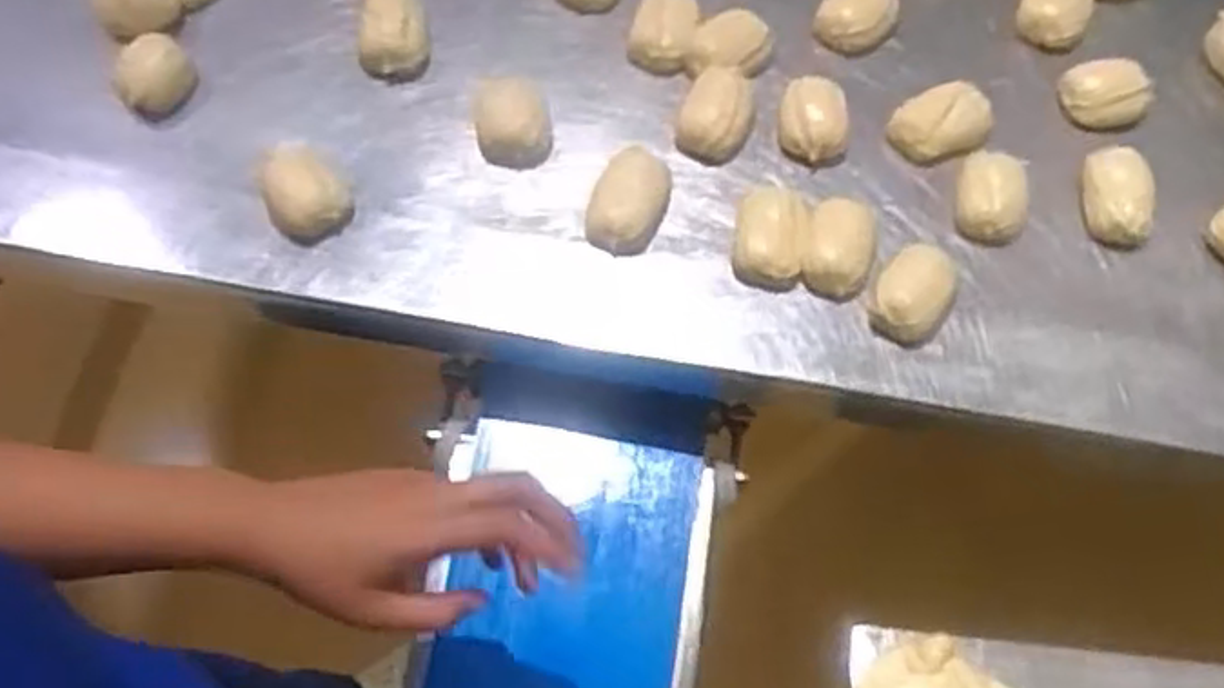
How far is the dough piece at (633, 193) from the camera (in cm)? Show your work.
Endpoints: (653, 151), (600, 250)
Physical size ≈ 7.0 cm
Size in pixels = √((653 − 600)² + (250 − 151)²) = 112 px
Focal length ≈ 1150 px
Distance from the camera = focal length × physical size / size in pixels = 1150 × 7.0 / 112 = 71.9 cm
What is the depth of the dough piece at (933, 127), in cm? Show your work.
Endpoints: (887, 139), (992, 104)
Physical size ≈ 7.4 cm
Size in pixels = √((992 − 887)² + (139 − 104)²) = 111 px
Distance from the camera = focal length × physical size / size in pixels = 1150 × 7.4 / 111 = 76.7 cm
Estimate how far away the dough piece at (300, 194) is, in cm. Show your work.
Endpoints: (306, 145), (306, 245)
Physical size ≈ 6.3 cm
Size in pixels = 245 − 145 = 100 px
Distance from the camera = focal length × physical size / size in pixels = 1150 × 6.3 / 100 = 72.5 cm
